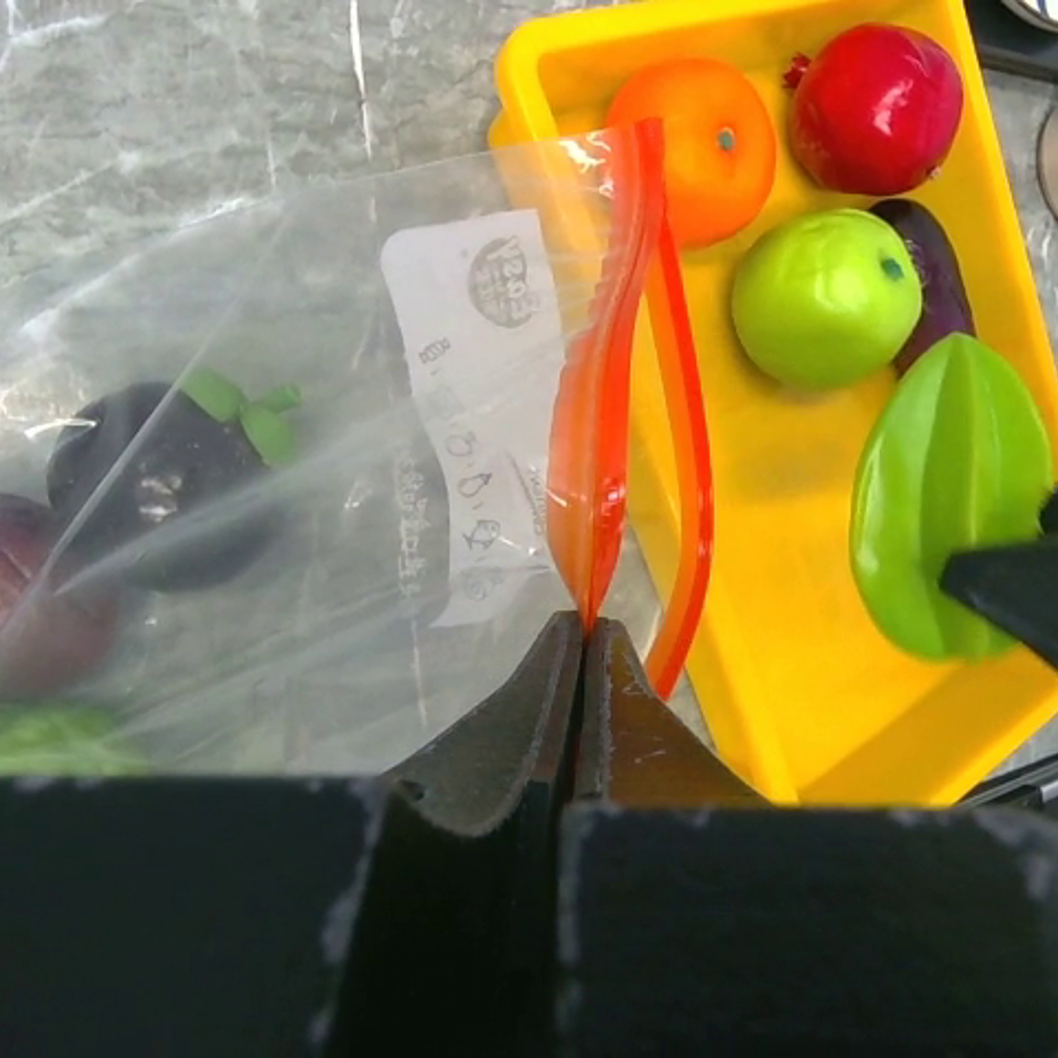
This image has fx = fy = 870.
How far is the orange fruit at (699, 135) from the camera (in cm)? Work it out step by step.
True size ≈ 7.2 cm
Edges: (656, 65), (752, 221)
Apparent size = √((752 - 656)² + (221 - 65)²) = 183 px
Distance = focal length × true size / apparent size = 870 × 7.2 / 183 = 34.2 cm
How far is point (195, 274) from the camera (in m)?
0.301
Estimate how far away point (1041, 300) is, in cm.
53.5
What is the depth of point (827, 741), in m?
0.452
